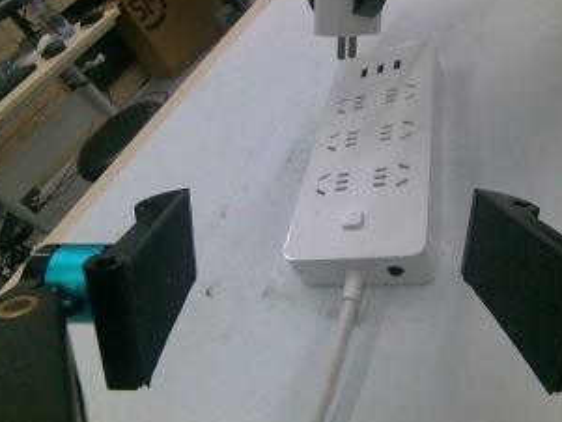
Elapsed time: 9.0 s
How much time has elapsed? The elapsed time is 9.0 s.
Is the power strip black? No, the power strip is white.
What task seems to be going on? A plug seems to be being lined up with a power strip.
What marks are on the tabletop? Faint brownish smudges
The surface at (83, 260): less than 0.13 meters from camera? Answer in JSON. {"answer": true}
